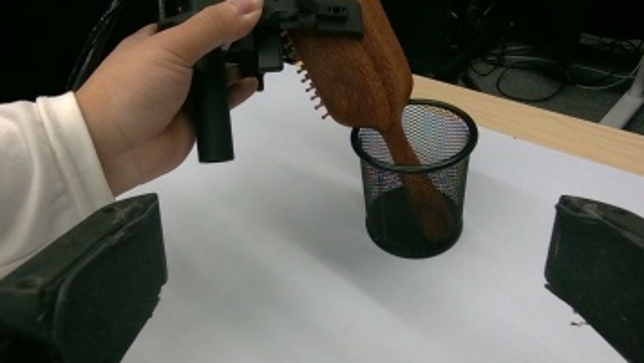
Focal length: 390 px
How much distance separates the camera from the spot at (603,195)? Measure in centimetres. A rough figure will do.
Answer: 34 cm.
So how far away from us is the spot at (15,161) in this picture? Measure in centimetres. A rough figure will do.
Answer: 19 cm.
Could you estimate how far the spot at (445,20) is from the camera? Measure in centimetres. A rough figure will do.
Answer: 159 cm.
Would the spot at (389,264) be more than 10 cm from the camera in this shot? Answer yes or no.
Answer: Yes.
